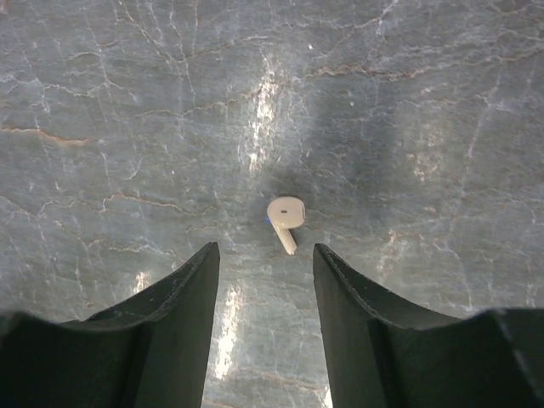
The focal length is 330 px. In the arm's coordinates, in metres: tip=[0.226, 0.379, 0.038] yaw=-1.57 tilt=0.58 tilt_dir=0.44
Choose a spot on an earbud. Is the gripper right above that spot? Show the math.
Earbud: at (286, 212)
Going straight down, the gripper lands at: (277, 233)
Gap right in the picture ≈ 0.006 m
Gap up in the picture ≈ 0.015 m
Picture right, in the arm's axes = (cos(yaw), sin(yaw)) = (cos(-1.57), sin(-1.57)) = (0.001, -1.000)
Picture up, in the arm's axes = (-sin(yaw), cos(yaw)) = (1.000, 0.001)
Move = gap right × picture right + gap up × picture up = 0.006 × (0.001, -1.000) + 0.015 × (1.000, 0.001) = (0.015, -0.006) m
New position = tip + move = (0.226, 0.379) + (0.015, -0.006) = (0.241, 0.373) m
Distance to move = √(0.015² + (-0.006)²) = 0.016 m
Lined up (within 0.02 m)? 0.016 < 0.02, so yes
